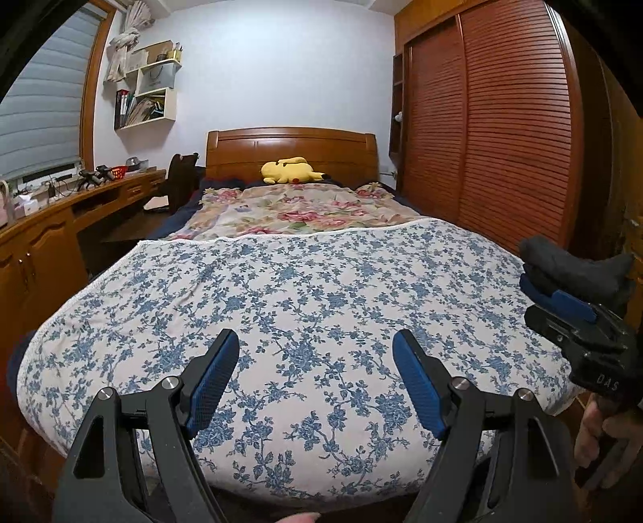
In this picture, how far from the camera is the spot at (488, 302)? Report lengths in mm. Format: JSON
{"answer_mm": 514}
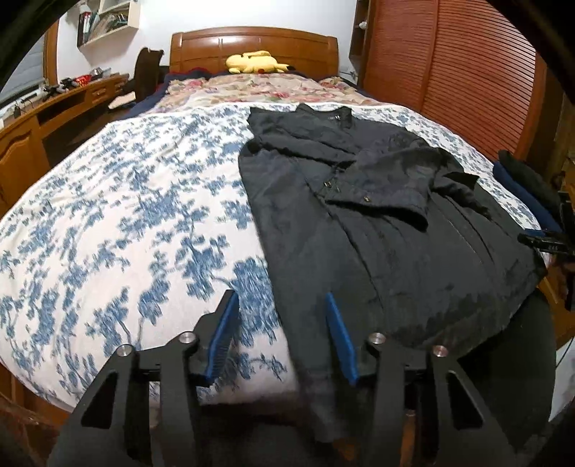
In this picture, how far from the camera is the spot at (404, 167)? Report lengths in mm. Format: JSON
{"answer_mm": 312}
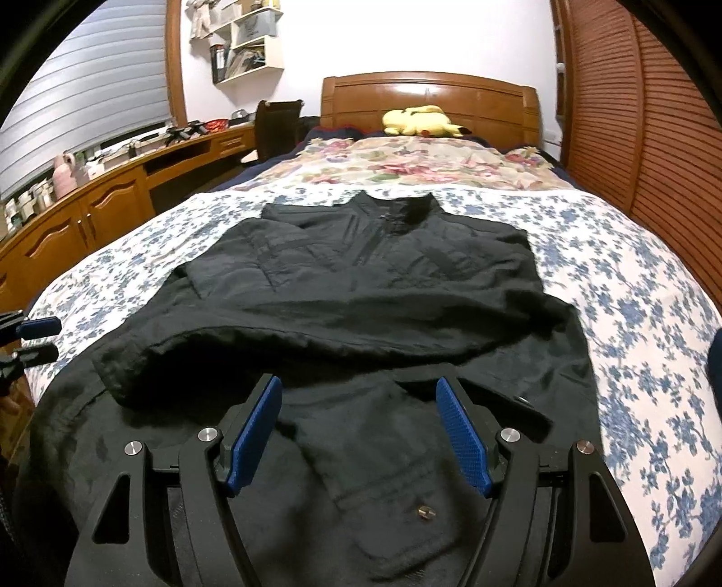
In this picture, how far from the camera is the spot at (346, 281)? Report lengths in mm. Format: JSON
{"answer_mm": 341}
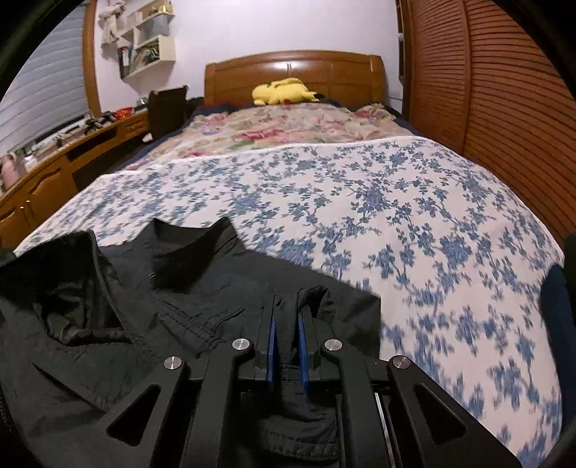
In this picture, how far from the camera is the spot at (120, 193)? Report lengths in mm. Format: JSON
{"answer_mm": 535}
